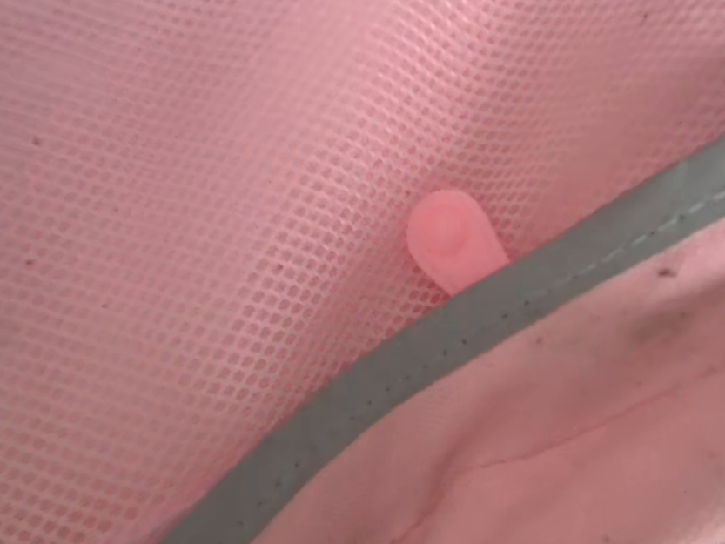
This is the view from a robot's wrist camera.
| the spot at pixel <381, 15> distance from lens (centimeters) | 9.4 |
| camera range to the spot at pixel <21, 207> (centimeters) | 9.7 |
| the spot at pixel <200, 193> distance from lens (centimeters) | 9.4 |
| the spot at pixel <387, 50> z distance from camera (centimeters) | 9.3 |
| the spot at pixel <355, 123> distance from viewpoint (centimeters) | 9.2 |
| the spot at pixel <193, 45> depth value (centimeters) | 9.9 |
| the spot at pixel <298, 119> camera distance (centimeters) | 9.4 |
